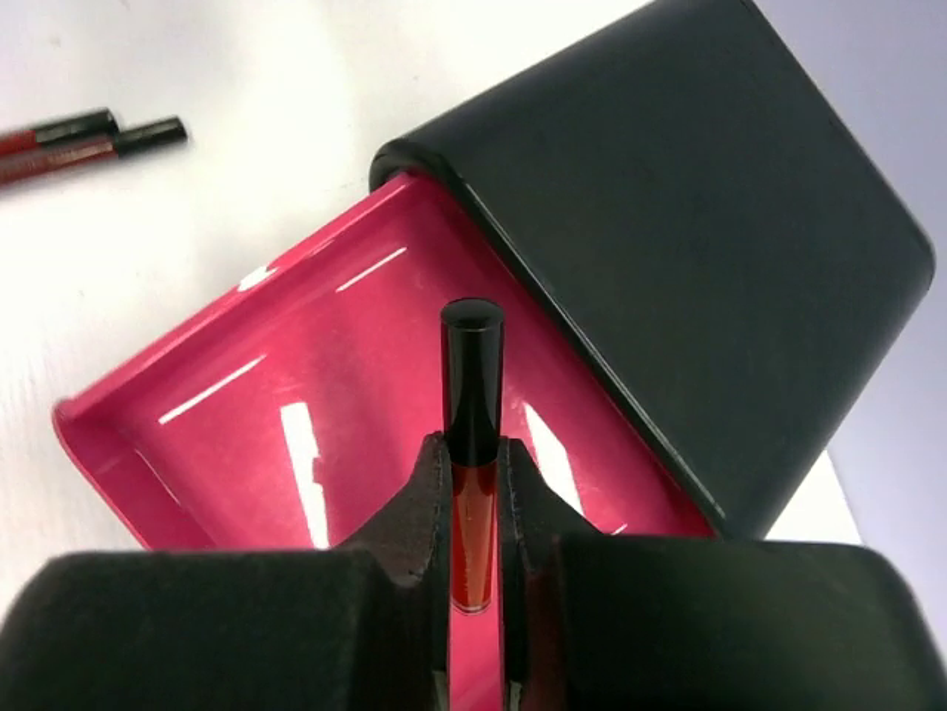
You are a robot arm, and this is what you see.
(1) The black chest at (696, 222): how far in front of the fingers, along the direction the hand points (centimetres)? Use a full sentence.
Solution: Only counting the approach direction, the black chest at (696, 222) is forward of the fingertip plane by 9.4 cm.
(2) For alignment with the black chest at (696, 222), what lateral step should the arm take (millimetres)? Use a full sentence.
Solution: The side offset from the fingertips to the black chest at (696, 222) works out to 80 mm to the right.
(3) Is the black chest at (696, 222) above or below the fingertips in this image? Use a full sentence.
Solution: The black chest at (696, 222) appears above the fingertips in the image.
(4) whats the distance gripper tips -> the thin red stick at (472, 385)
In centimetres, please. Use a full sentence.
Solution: From the end effector fingertips to the thin red stick at (472, 385) it is 3.4 cm.
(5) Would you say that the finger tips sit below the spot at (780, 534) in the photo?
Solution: No.
